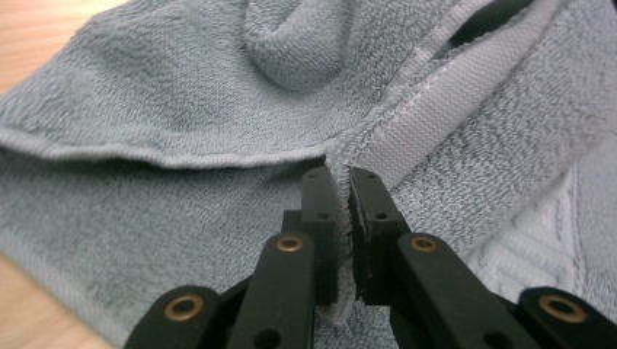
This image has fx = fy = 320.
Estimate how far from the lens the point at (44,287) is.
9 cm
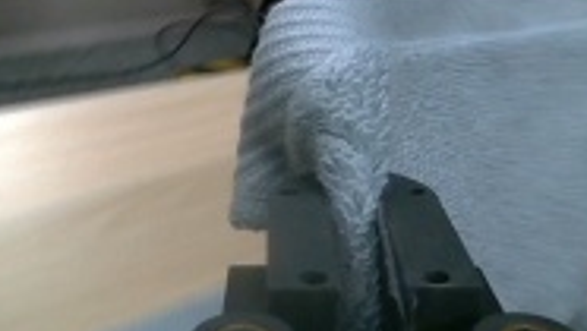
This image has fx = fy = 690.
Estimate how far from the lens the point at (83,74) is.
169 cm
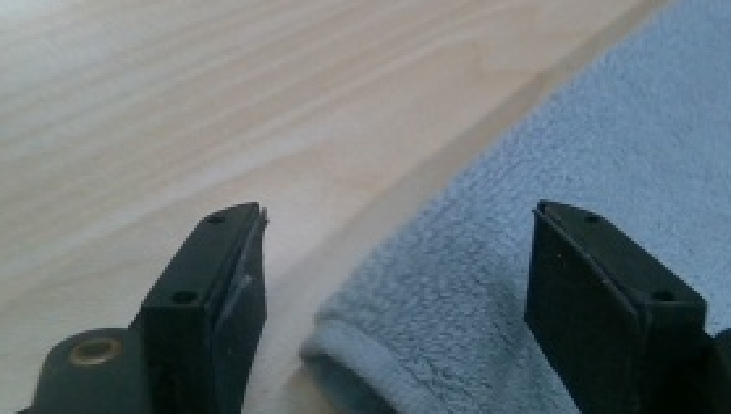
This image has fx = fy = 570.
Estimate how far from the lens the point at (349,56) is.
18 cm
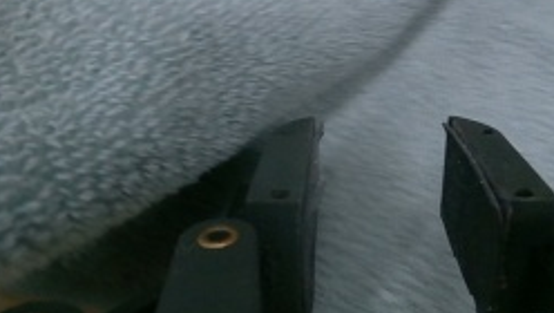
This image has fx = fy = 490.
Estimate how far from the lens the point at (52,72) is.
9 cm
